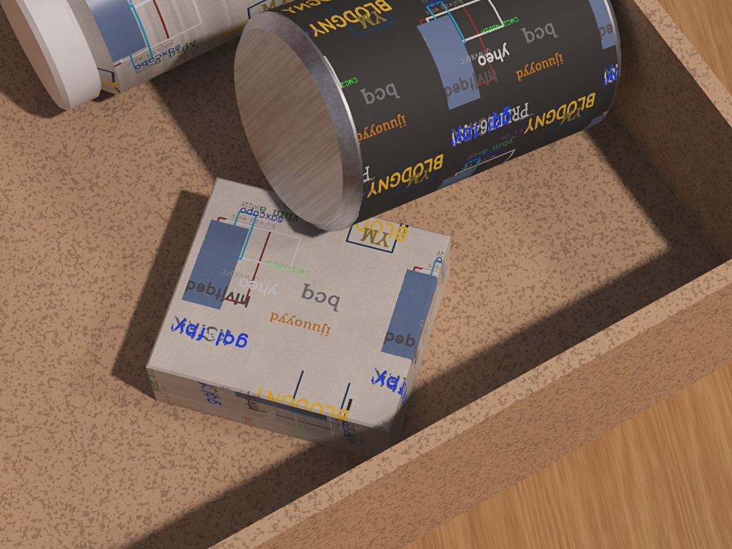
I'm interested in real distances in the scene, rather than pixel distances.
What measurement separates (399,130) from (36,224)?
0.154 metres

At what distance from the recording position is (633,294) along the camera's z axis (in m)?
0.672

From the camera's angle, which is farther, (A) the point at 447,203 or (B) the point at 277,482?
(A) the point at 447,203

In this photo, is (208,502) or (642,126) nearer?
(208,502)

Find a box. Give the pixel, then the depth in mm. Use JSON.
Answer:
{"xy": [300, 321], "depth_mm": 639}

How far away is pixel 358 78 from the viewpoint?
0.599 metres

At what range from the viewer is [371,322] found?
0.638 meters

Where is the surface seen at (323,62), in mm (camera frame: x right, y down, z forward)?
(-13, -64, 598)

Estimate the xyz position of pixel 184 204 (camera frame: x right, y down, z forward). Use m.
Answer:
(-0.064, -0.025, 0.692)

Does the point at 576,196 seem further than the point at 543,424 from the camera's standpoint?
Yes

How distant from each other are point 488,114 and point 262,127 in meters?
0.076

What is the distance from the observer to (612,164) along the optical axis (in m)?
0.694

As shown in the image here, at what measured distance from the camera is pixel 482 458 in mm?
605

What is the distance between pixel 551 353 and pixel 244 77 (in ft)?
0.454

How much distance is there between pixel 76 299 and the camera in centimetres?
67.7

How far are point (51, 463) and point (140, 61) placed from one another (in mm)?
140

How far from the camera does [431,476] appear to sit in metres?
0.593

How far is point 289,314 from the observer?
0.640 meters
